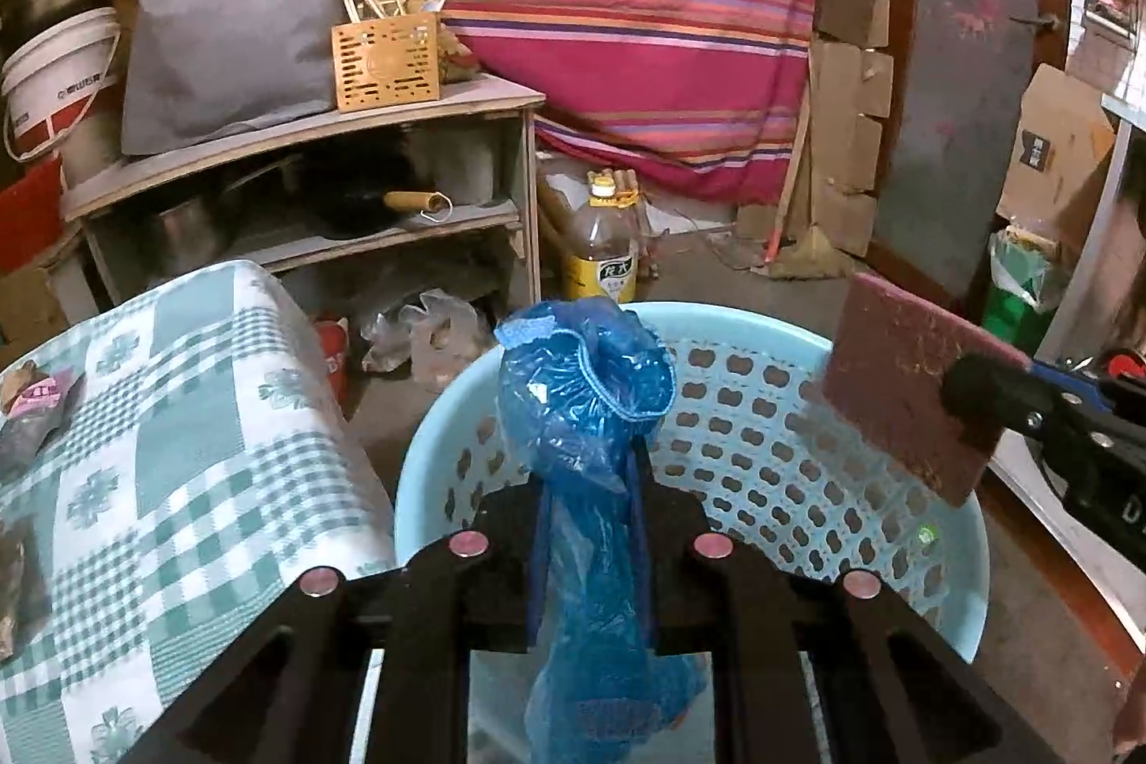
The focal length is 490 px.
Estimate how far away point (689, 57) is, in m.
1.058
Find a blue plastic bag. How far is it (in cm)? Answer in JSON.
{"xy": [587, 377], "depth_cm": 11.4}
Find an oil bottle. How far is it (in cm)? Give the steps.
Position in the image: (599, 263)
Opposite edges: (567, 234), (637, 239)
Size in pixels = sqrt((637 - 567)^2 + (239 - 234)^2) = 70 px
True size ≈ 15.5 cm
Depth = focal length * true size / size in pixels = 490 * 15.5 / 70 = 108.5 cm
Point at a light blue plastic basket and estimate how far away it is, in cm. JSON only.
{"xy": [779, 470], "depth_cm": 29.1}
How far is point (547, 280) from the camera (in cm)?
115.4
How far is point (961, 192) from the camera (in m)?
1.085
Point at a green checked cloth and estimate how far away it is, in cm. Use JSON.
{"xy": [204, 470], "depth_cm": 18.0}
